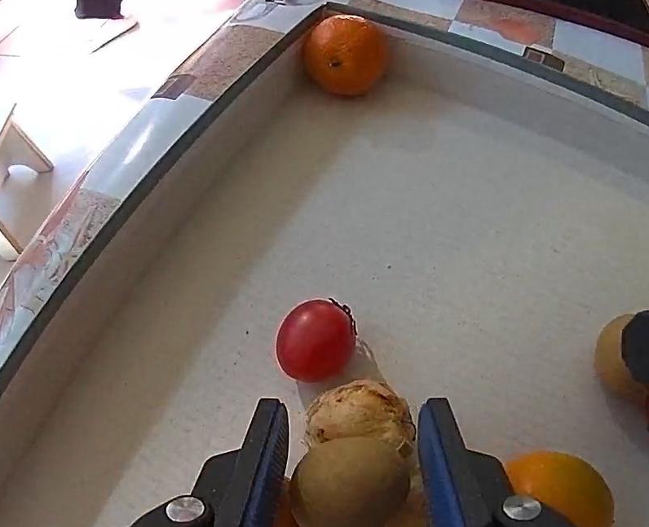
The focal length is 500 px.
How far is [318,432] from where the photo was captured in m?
0.124

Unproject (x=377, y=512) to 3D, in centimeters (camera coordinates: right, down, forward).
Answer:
(1.1, 5.3, 9.7)

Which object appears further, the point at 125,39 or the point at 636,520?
the point at 125,39

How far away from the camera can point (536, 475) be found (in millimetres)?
110

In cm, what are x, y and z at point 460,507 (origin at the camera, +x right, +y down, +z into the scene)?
(2.2, 4.0, 7.4)

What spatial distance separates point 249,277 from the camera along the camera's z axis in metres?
0.175

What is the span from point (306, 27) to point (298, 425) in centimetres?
17.0

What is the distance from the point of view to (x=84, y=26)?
1309 mm

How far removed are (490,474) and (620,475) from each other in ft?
0.281

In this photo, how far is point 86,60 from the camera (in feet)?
3.965

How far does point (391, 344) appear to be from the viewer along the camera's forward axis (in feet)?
0.526

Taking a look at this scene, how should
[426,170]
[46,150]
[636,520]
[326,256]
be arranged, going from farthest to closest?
[46,150], [426,170], [326,256], [636,520]

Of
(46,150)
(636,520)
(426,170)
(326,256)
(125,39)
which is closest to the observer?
(636,520)

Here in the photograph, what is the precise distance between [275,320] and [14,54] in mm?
1646

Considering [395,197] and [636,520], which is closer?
[636,520]

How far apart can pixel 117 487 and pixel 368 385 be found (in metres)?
0.085

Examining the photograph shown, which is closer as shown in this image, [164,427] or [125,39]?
[164,427]

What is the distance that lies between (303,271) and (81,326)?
79mm

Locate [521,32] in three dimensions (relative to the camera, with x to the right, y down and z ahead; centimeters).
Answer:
(11.7, -14.2, 26.6)

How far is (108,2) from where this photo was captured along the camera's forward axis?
114.0 centimetres

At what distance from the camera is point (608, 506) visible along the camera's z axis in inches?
4.15

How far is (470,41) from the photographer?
20.2 cm

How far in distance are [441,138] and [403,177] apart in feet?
0.098
